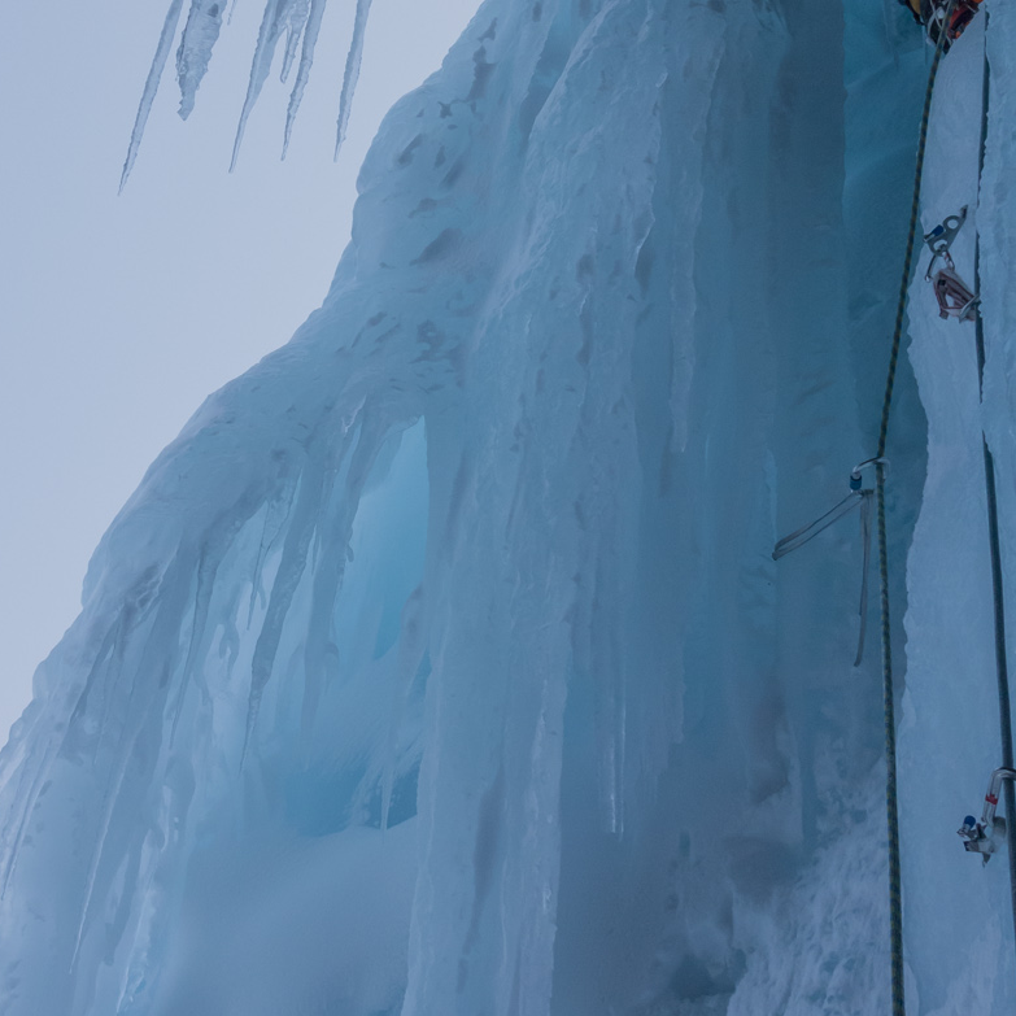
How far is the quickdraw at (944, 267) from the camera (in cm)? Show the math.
Edges: (948, 216), (960, 320)
Real size ≈ 18.2 cm
Size in the image = √((960 − 948)² + (320 − 216)²) = 105 px
Focal length ≈ 1720 px
Distance = focal length × real size ÷ size in the image = 1720 × 18.2 ÷ 105 = 298.1 cm
